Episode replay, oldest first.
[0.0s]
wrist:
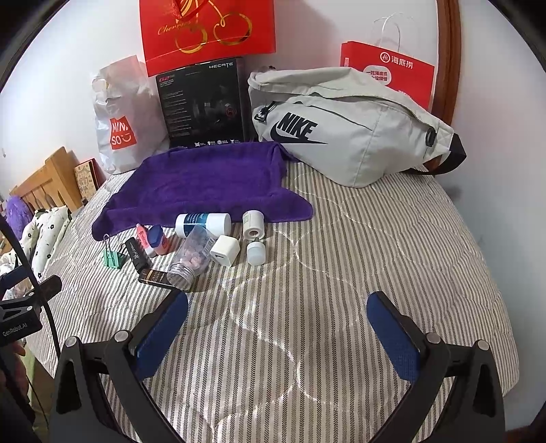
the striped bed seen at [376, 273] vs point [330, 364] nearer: point [330, 364]
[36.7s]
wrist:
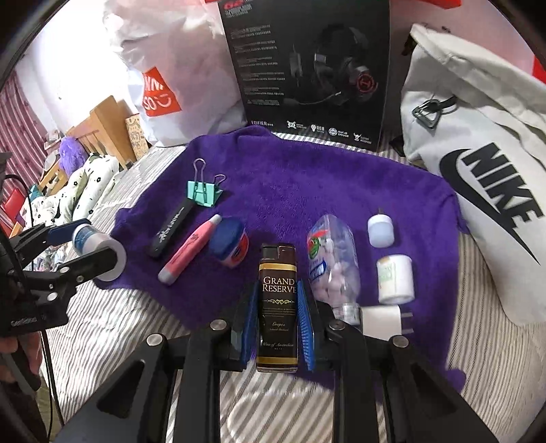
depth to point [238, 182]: 0.25 m
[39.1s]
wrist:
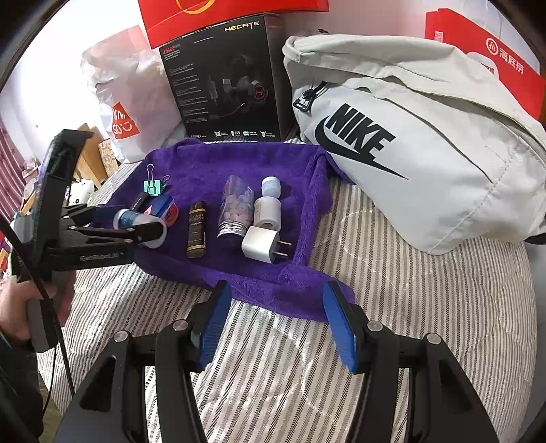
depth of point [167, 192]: 0.30 m
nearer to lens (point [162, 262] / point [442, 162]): point [442, 162]
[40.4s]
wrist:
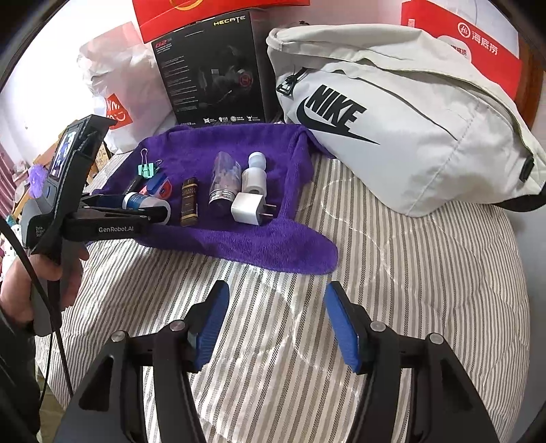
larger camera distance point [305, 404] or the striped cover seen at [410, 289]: the striped cover seen at [410, 289]
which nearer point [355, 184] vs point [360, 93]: point [360, 93]
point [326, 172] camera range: 0.27 m
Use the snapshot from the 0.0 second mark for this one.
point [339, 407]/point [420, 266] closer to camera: point [339, 407]
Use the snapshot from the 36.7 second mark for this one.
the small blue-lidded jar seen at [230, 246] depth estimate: 0.16 m
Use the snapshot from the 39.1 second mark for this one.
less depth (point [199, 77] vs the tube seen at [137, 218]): the tube seen at [137, 218]
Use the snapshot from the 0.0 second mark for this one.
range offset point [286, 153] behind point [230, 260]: 0.17 m
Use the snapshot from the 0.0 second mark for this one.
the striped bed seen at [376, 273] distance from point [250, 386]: 0.20 m
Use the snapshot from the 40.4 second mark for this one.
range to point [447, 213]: 0.21 m
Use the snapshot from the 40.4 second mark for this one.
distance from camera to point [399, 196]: 0.20 m
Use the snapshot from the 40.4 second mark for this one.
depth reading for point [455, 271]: 0.17 m
